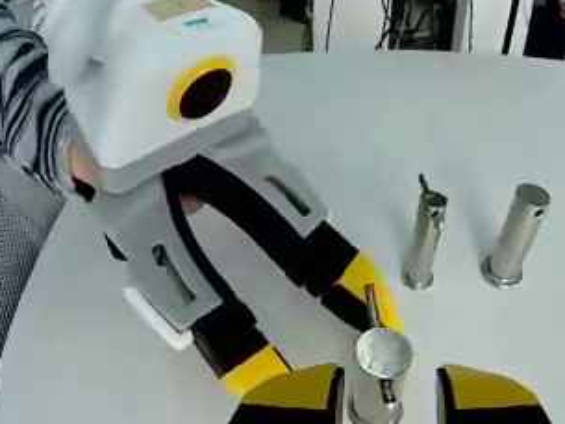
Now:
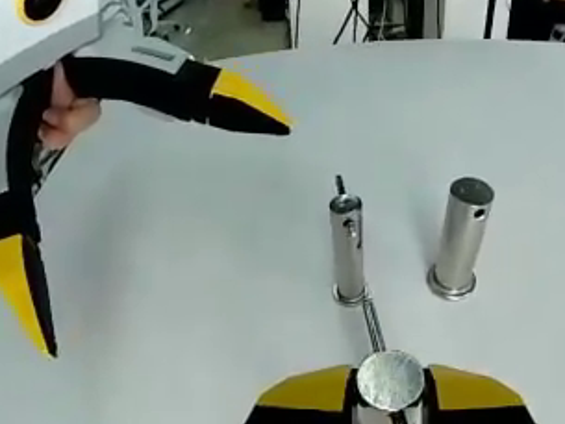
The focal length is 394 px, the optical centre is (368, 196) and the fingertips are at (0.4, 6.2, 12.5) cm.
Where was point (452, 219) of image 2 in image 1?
[513, 216]
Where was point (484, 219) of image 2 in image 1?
[541, 218]
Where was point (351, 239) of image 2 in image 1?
[434, 229]
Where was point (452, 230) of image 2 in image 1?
[512, 226]
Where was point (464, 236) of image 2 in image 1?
[521, 232]
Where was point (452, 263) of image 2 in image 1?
[508, 255]
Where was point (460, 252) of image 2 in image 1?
[516, 246]
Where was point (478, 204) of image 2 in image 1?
[538, 205]
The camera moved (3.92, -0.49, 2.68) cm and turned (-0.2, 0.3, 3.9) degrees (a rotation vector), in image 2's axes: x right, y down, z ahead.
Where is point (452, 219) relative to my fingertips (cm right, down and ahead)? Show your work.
Same point in image 1: (513, 216)
Lens distortion: too large to triangulate
Depth: about 17.3 cm
Right of the camera = (x - centre x) * depth / focal length = (452 - 368) * 17.3 / 394 = 3.7 cm
Down from the camera = (y - centre y) * depth / focal length = (219 - 196) * 17.3 / 394 = 1.0 cm
From the fingertips = (right, down, depth) - fingertips = (3.7, 1.0, 17.3) - (0.4, 6.2, 12.5) = (3.3, -5.2, 4.8) cm
Is that point where the fingertips would close? no
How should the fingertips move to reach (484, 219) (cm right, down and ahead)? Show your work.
Same point in image 1: (541, 218)
Lens distortion: too large to triangulate
Depth: about 16.8 cm
Right of the camera: about 5.1 cm
Down from the camera: about 1.0 cm
From the fingertips = (right, down, depth) - fingertips = (5.1, 1.0, 16.8) - (0.4, 6.2, 12.5) = (4.7, -5.2, 4.3) cm
Is that point where the fingertips would close? no
